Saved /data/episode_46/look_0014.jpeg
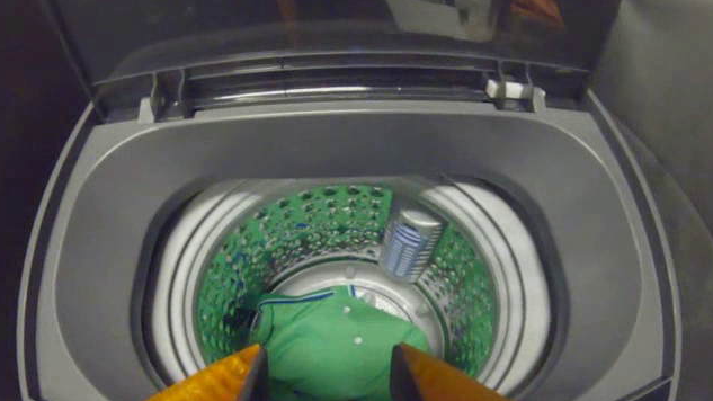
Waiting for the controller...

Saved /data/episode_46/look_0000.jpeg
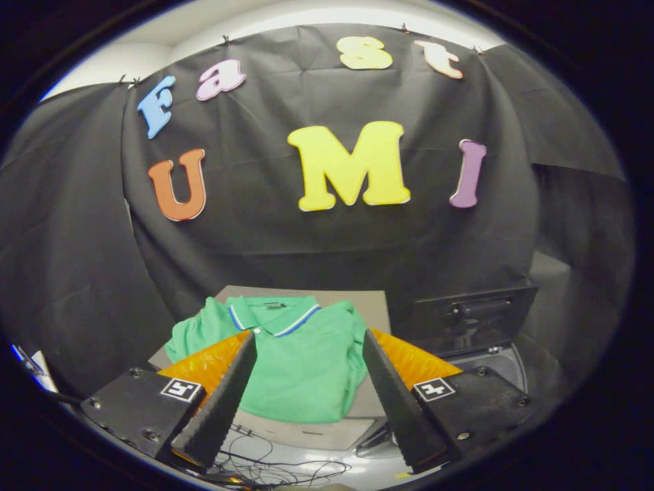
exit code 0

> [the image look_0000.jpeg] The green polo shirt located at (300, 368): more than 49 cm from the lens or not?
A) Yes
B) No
B)
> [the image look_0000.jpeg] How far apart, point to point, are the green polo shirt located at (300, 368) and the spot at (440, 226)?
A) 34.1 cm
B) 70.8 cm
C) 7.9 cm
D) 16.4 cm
B)
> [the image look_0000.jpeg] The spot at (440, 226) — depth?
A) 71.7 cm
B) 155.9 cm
A)
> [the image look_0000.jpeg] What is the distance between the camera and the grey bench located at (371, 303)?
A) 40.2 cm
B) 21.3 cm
A)
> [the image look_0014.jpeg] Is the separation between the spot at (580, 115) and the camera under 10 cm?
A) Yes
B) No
B)
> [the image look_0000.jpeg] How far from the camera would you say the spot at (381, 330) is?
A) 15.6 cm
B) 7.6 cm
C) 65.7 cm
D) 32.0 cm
D)
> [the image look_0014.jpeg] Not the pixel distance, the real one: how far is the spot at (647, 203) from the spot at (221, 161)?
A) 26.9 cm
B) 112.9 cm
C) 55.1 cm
A)
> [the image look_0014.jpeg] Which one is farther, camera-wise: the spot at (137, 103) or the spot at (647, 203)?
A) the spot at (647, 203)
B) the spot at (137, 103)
B)
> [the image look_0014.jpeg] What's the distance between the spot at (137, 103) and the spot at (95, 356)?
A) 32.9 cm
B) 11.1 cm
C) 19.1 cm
C)
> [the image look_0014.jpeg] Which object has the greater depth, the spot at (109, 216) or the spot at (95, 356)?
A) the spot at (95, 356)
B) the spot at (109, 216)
B)
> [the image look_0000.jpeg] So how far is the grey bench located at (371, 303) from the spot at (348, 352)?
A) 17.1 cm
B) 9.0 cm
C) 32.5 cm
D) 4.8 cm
A)
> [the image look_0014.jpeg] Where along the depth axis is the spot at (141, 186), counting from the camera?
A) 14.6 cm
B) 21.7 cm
B)
